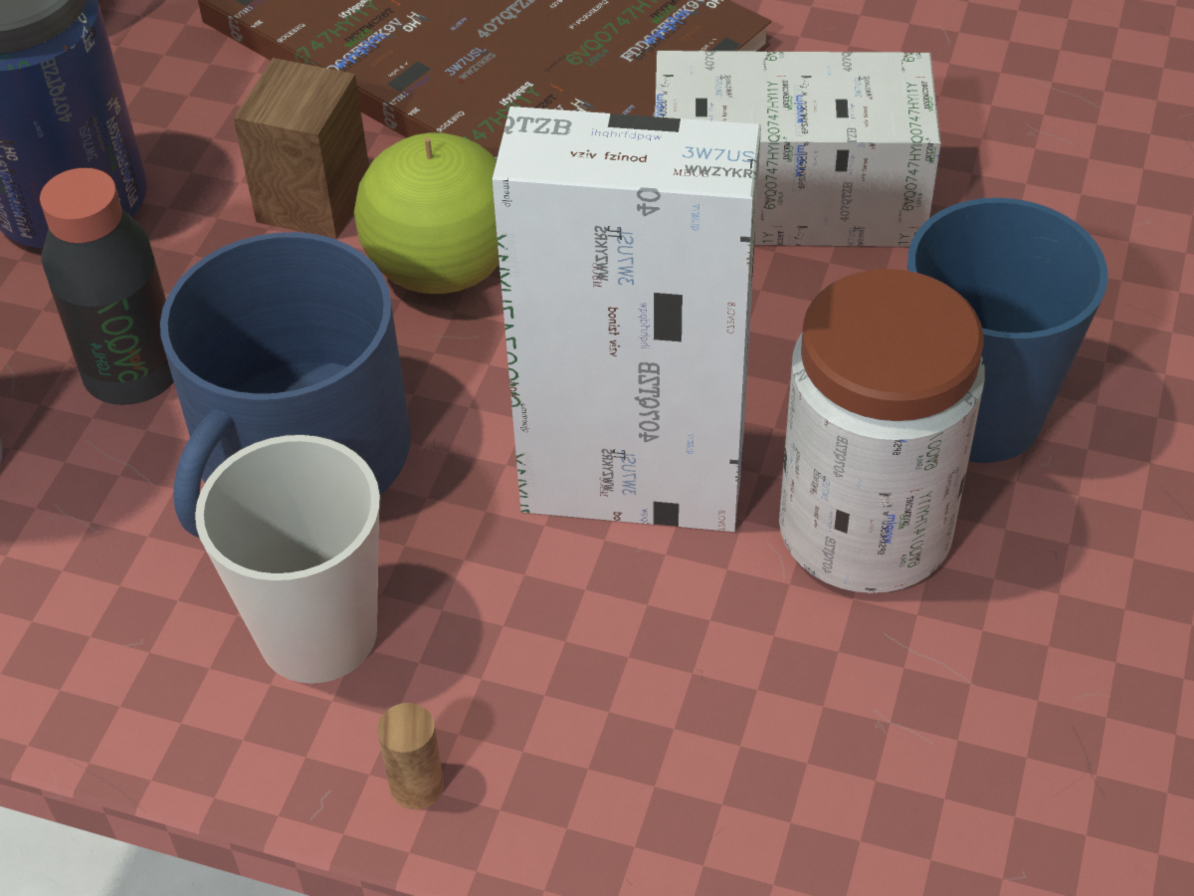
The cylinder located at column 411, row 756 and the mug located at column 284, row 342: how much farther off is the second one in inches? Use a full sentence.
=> The range offset of the mug located at column 284, row 342 beyond the cylinder located at column 411, row 756 is 6.1 in.
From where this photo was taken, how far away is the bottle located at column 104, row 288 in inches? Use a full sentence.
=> The depth at the bottle located at column 104, row 288 is 30.9 in.
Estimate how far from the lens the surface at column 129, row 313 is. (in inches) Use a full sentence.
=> The camera sees the surface at column 129, row 313 at a depth of 31.5 in.
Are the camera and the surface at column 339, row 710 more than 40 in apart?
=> no
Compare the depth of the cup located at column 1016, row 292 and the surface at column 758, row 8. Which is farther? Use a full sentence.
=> Between the cup located at column 1016, row 292 and the surface at column 758, row 8, the more distant from the lens is the surface at column 758, row 8.
